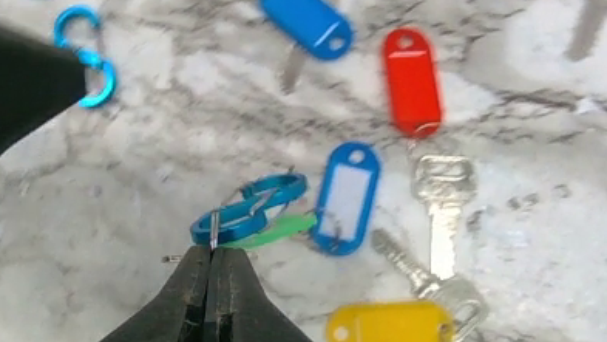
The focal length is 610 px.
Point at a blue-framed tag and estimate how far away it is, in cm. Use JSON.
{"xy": [346, 197], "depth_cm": 25.0}
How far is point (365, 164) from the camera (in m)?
0.253
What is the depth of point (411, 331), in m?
0.236
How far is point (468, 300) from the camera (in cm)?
23.7
